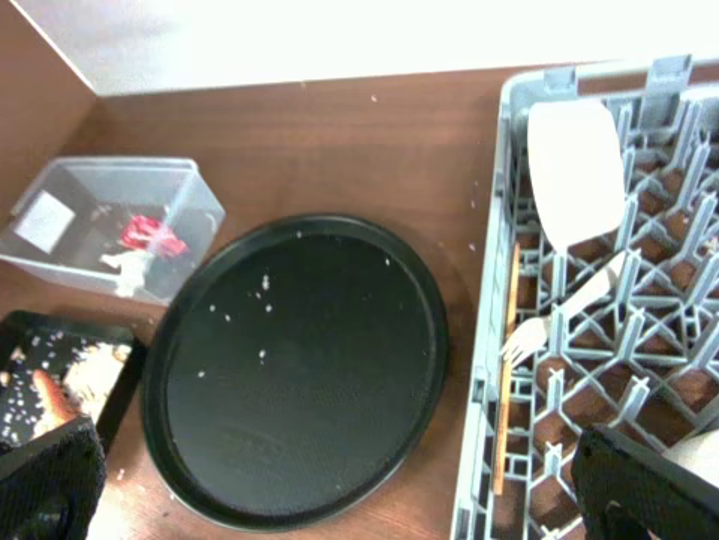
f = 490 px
How far away does the spot at x=187, y=161 sit from the point where this was shot, in centimeters?
Answer:
62.8 centimeters
What's the depth to the spot at x=406, y=320, in centimeters?
Answer:
52.1 centimeters
So how far away from us is the spot at x=223, y=513 in this picture, in centimeters?
Answer:
46.5 centimeters
The spot at x=331, y=126 farther than the spot at x=525, y=512 by, in centimeters?
Answer:
34.5 centimeters
quick check: the spot at x=444, y=300 or the spot at x=553, y=135 closer to cam?
Answer:
the spot at x=553, y=135
what's the real distance the spot at x=406, y=320 to the spot at x=223, y=513
(Unit: centimeters)
Answer:
26.4 centimeters
